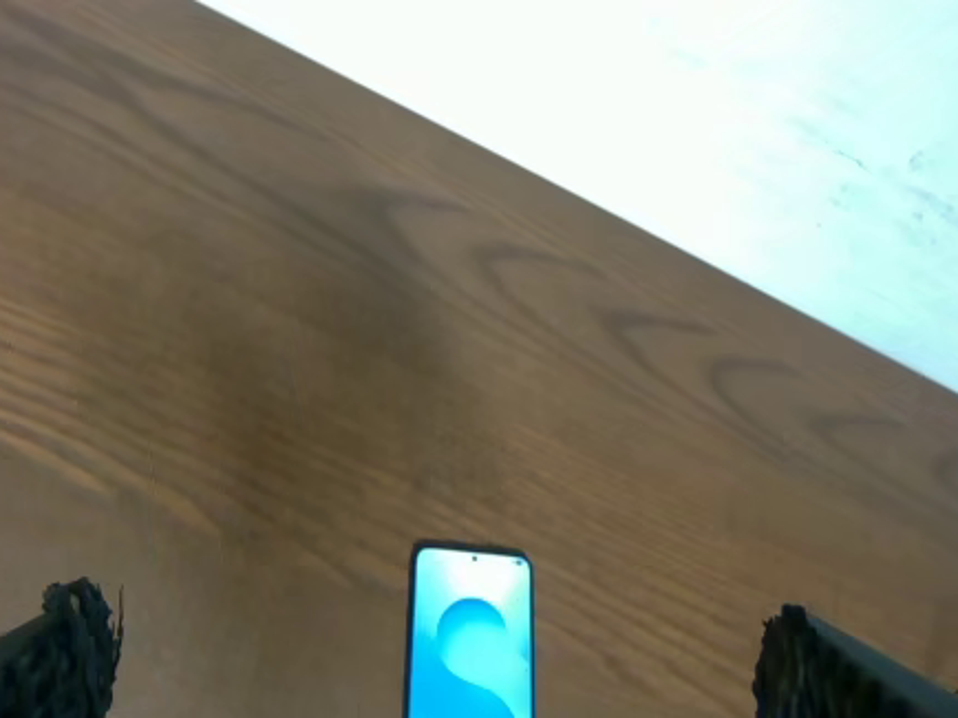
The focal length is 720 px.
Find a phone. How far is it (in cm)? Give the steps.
Pixel: (466, 703)
Edge pixels: (407, 668), (533, 668)
Size in pixels = 533 - 407 = 126 px
Real size: about 7.4 cm
Depth = focal length * real size / size in pixels = 720 * 7.4 / 126 = 42.3 cm
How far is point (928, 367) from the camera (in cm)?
64.3
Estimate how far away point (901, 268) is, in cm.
55.6
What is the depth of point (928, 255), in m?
0.54
